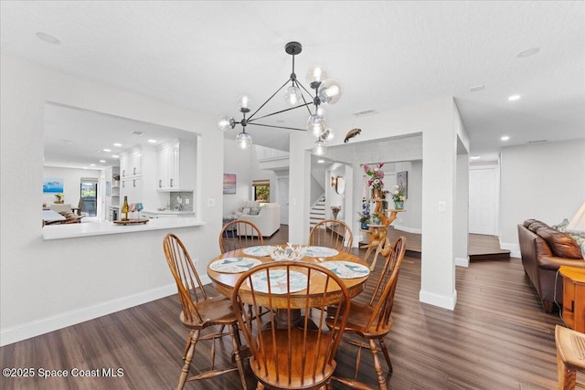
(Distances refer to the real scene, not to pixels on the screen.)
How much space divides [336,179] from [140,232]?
28.3 feet

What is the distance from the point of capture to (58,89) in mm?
2455

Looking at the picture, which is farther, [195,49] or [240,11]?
[195,49]

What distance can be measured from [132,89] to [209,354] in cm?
288

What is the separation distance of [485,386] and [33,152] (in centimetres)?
414

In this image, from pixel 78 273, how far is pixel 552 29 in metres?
4.59

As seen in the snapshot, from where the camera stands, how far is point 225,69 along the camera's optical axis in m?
2.39

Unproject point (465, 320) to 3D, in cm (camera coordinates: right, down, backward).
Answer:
(184, 133, -265)

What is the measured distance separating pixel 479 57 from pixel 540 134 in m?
4.10

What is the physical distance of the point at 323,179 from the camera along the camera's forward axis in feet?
36.3

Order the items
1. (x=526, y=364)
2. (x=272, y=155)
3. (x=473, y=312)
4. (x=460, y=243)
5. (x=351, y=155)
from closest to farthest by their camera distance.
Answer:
(x=526, y=364) < (x=473, y=312) < (x=460, y=243) < (x=351, y=155) < (x=272, y=155)

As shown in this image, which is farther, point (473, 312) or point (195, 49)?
point (473, 312)

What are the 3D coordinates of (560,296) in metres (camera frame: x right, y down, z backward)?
(2.92, 1.10, -2.72)

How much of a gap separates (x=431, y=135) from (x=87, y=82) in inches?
155

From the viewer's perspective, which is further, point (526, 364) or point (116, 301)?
point (116, 301)

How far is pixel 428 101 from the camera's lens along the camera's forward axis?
3.12 metres

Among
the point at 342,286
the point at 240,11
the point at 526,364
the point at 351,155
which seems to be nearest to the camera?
the point at 342,286

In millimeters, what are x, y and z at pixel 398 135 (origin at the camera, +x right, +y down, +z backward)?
(1442, -812, -3414)

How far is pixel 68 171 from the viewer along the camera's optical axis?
35.8 feet

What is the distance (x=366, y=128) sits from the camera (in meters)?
3.69

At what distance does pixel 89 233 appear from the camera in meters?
2.61

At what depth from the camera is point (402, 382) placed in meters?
1.74

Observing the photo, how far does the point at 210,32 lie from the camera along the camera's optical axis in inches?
72.5
